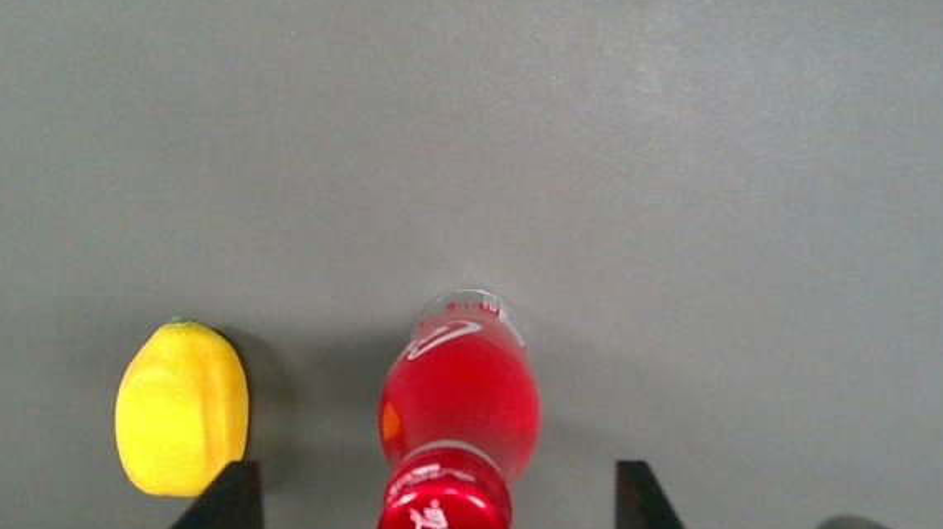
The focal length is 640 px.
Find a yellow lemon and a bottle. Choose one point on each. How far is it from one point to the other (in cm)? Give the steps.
Yellow lemon: pixel (182, 417), depth ≈ 26.3 cm
Bottle: pixel (460, 404), depth ≈ 16.2 cm
Offset across the image ≈ 12.1 cm
Depth offset = 26.3 − 16.2 = 10.1 cm
Straight-line distance = √(offset across the image² + depth offset²) = √(12.1² + 10.1²) = 15.8 cm
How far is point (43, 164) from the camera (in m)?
0.295
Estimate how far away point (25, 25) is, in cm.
28.9
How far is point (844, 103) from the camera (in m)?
0.288
